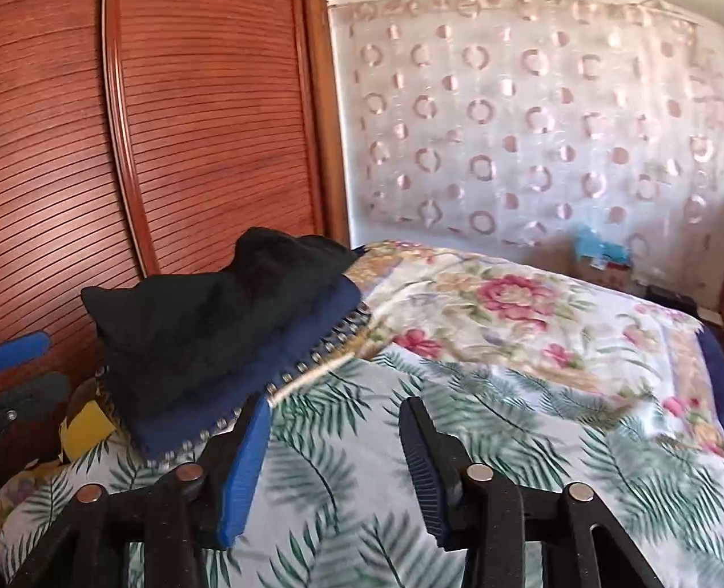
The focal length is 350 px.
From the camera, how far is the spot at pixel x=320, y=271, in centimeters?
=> about 39.8 cm
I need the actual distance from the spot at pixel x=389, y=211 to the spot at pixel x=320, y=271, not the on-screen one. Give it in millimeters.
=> about 1934 mm
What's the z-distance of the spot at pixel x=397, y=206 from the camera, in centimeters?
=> about 221.1 cm
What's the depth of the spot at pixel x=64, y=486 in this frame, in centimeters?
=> about 23.6 cm
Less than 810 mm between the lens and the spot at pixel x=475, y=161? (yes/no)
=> no
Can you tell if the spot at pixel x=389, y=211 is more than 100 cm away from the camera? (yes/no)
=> yes
